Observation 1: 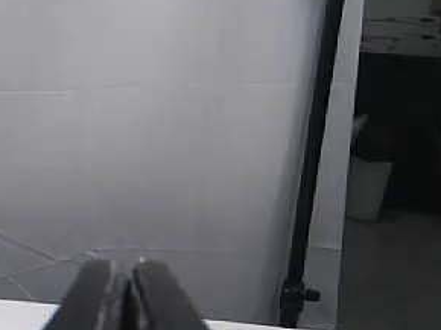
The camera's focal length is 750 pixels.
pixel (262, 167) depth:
96.0 cm
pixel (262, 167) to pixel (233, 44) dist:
16.0 cm
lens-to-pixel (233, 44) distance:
91.7 cm
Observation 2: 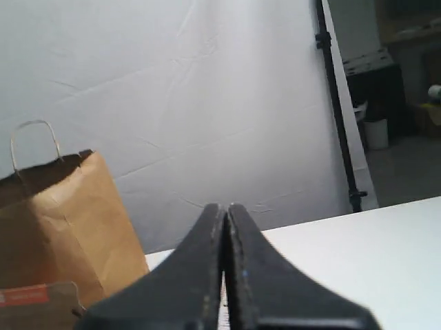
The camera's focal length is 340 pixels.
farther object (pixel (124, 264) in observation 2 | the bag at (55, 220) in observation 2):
pixel (124, 264) in observation 2
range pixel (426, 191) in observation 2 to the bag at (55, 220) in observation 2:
246.4 cm
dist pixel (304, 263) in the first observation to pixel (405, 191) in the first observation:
292.4 cm
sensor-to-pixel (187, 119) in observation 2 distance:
92.7 cm
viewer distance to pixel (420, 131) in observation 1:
374.9 cm
